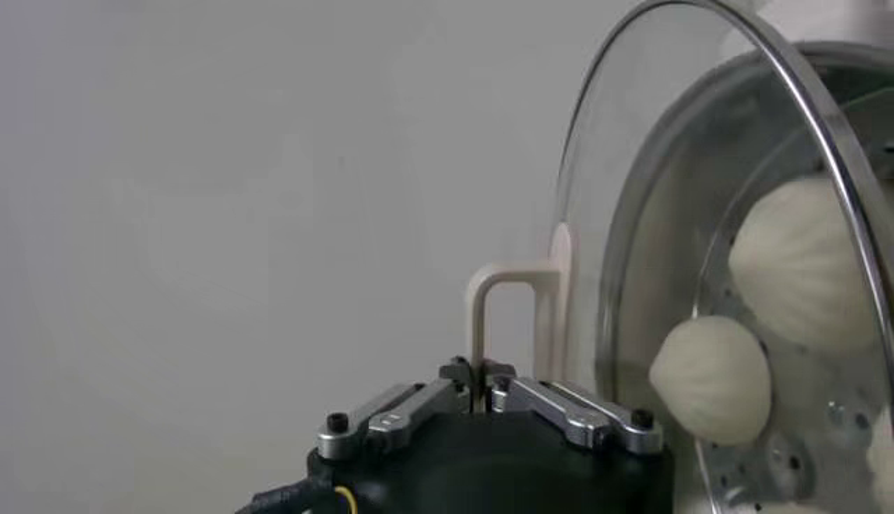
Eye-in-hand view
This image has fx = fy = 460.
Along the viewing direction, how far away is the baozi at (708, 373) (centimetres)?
around 26.7 cm
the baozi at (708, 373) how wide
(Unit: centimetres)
around 6.5 cm
